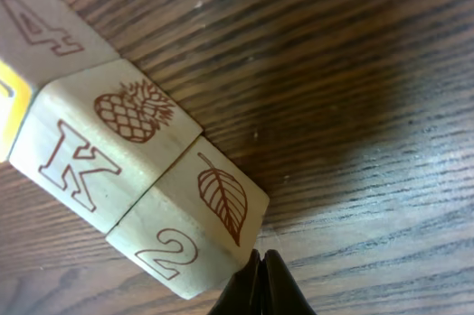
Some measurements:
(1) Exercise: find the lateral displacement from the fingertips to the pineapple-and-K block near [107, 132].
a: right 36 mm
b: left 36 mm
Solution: b: left 36 mm
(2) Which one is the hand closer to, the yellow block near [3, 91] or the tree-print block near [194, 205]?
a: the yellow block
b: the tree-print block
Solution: b: the tree-print block
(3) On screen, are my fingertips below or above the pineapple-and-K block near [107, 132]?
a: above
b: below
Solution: b: below
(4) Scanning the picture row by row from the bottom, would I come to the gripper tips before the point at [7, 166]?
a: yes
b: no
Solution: a: yes
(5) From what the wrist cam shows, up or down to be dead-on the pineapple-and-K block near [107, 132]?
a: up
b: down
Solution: a: up
